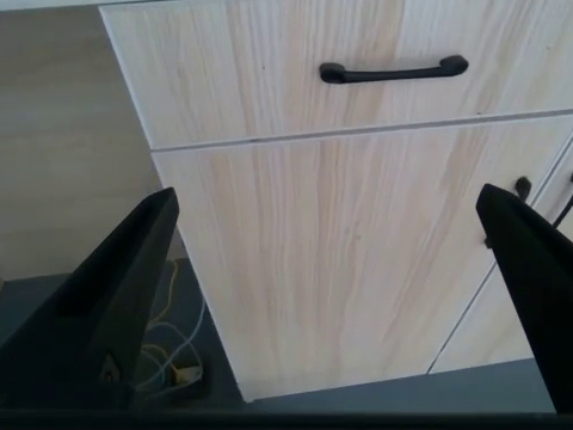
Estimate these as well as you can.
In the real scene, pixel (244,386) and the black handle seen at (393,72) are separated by 0.731 m, point to point.
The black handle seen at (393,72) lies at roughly 0.335 m from the camera.
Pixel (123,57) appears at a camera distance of 0.298 m.
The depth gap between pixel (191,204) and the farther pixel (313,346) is 0.303 m.
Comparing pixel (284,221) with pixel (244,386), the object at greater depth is pixel (244,386).
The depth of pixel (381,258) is 0.552 m.
